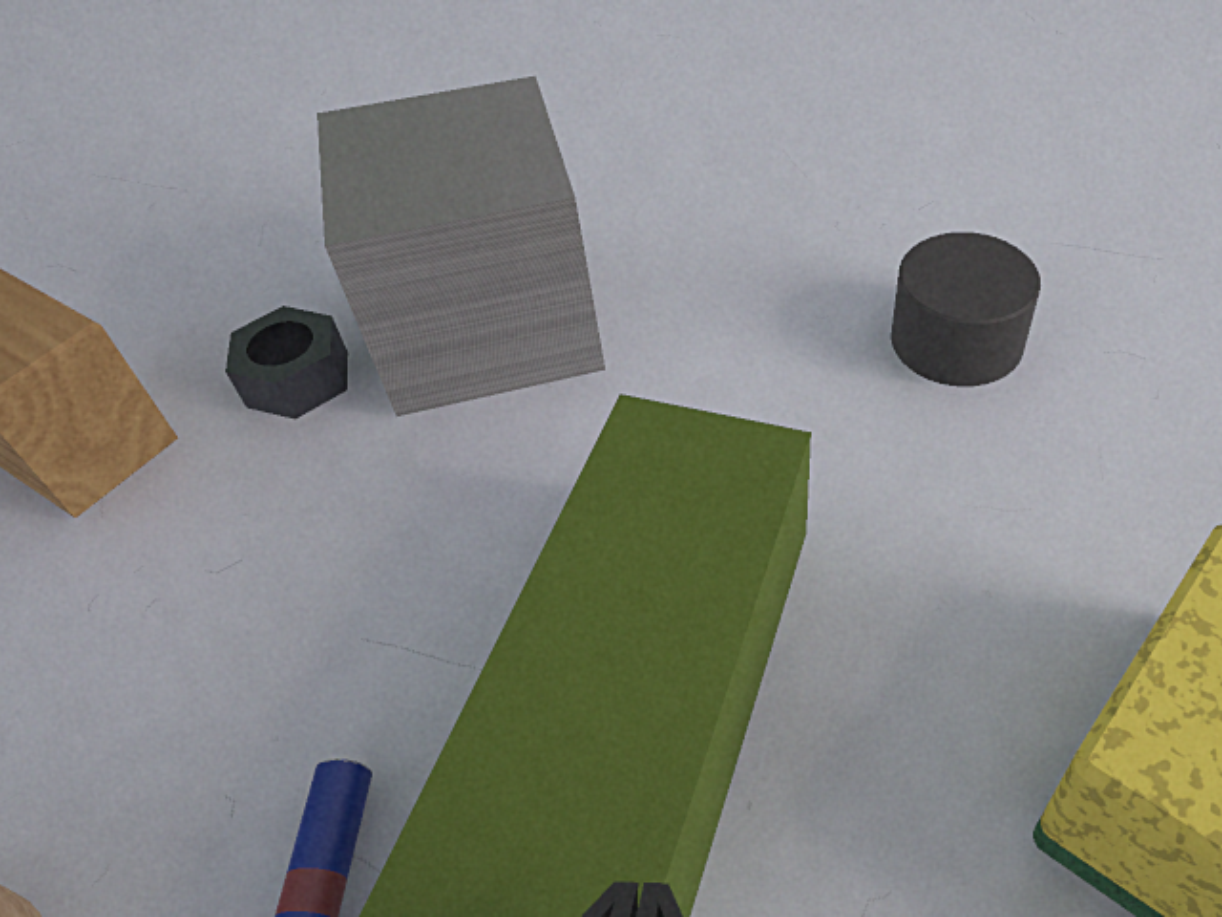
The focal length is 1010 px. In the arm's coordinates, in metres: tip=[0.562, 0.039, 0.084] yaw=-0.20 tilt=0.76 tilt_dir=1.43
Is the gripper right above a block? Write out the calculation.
Block: pixel (615, 679)
Going straight down, the gripper lands: below the image
Error right in the image ≈ -0.009 m
Error up in the image ≈ 0.040 m
Image right, in the arm's axes = (cos(yaw), sin(yaw)) = (cos(-0.20), sin(-0.20)) = (0.980, -0.199)
Image up, in the arm's axes = (-sin(yaw), cos(yaw)) = (0.199, 0.980)
Move = error right × image right + error up × image up = -0.009 × (0.980, -0.199) + 0.040 × (0.199, 0.980) = (-0.001, 0.041) m
Target = tip + move = (0.562, 0.039) + (-0.001, 0.041) = (0.561, 0.080) m
Length of the move = √((-0.001)² + 0.041²) = 0.041 m
Lined up (within 0.02 m)? 0.041 ≥ 0.02, so no
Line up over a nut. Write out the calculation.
Nut: pixel (279, 346)
Going straight down, the gripper lands: below the image
Error right in the image ≈ -0.114 m
Error up in the image ≈ 0.152 m
Image right, in the arm's axes = (cos(yaw), sin(yaw)) = (cos(-0.20), sin(-0.20)) = (0.980, -0.199)
Image up, in the arm's axes = (-sin(yaw), cos(yaw)) = (0.199, 0.980)
Move = error right × image right + error up × image up = -0.114 × (0.980, -0.199) + 0.152 × (0.199, 0.980) = (-0.081, 0.172) m
Target = tip + move = (0.562, 0.039) + (-0.081, 0.172) = (0.481, 0.211) m
Length of the move = √((-0.081)² + 0.172²) = 0.190 m
Lined up before the move (within 0.02 m)? 0.190 ≥ 0.02, so no
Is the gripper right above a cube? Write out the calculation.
Cube: pixel (459, 243)
Going straight down, the gripper lands: below the image
Error right in the image ≈ -0.053 m
Error up in the image ≈ 0.141 m
Image right, in the arm's axes = (cos(yaw), sin(yaw)) = (cos(-0.20), sin(-0.20)) = (0.980, -0.199)
Image up, in the arm's axes = (-sin(yaw), cos(yaw)) = (0.199, 0.980)
Move = error right × image right + error up × image up = -0.053 × (0.980, -0.199) + 0.141 × (0.199, 0.980) = (-0.024, 0.149) m
Target = tip + move = (0.562, 0.039) + (-0.024, 0.149) = (0.538, 0.188) m
Length of the move = √((-0.024)² + 0.149²) = 0.151 m
Lined up (within 0.02 m)? 0.151 ≥ 0.02, so no
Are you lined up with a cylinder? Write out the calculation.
Cylinder: pixel (963, 308)
Going straight down, the gripper lands: below the image
Error right in the image ≈ 0.065 m
Error up in the image ≈ 0.147 m
Image right, in the arm's axes = (cos(yaw), sin(yaw)) = (cos(-0.20), sin(-0.20)) = (0.980, -0.199)
Image up, in the arm's axes = (-sin(yaw), cos(yaw)) = (0.199, 0.980)
Move = error right × image right + error up × image up = 0.065 × (0.980, -0.199) + 0.147 × (0.199, 0.980) = (0.093, 0.131) m
Target = tip + move = (0.562, 0.039) + (0.093, 0.131) = (0.655, 0.170) m
Length of the move = √(0.093² + 0.131²) = 0.161 m
Lined up (within 0.02 m)? 0.161 ≥ 0.02, so no
